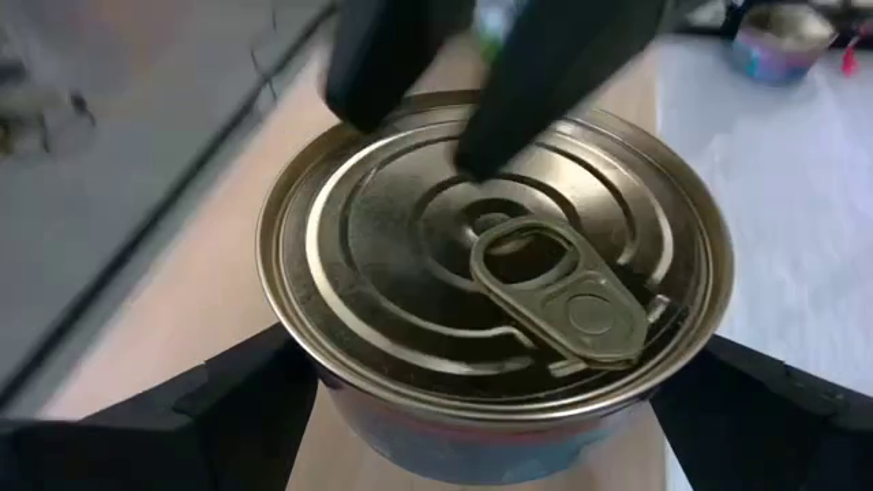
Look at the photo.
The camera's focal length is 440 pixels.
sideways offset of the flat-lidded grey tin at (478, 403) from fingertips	0.004 metres left
